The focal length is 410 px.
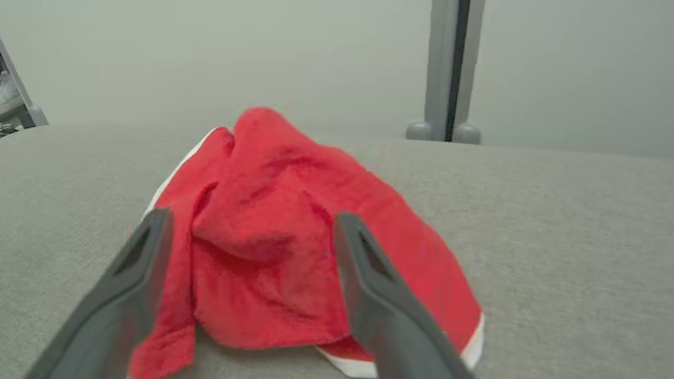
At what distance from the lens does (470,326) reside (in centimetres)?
21.5

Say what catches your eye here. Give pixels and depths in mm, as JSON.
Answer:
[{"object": "garment", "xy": [276, 238], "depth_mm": 184}]

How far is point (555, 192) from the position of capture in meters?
0.330

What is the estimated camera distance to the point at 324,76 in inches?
27.50

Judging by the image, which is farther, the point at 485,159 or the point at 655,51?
the point at 655,51

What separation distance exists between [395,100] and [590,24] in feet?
0.847

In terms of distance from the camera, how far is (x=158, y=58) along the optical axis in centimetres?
76.5

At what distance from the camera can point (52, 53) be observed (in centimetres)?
83.3

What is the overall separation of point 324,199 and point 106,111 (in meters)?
0.898

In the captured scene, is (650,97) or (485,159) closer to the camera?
(485,159)

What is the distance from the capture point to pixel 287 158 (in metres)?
0.196

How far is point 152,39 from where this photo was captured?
745 mm

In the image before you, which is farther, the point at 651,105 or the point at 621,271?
the point at 651,105

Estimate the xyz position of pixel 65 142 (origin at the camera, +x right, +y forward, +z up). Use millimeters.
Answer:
(-352, 477, 63)

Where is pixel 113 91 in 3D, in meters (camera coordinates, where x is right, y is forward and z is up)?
(-0.499, 0.847, 0.224)

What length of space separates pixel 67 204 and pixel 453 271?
0.332m

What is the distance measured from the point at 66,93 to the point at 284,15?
62.3 cm

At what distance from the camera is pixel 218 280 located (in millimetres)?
193
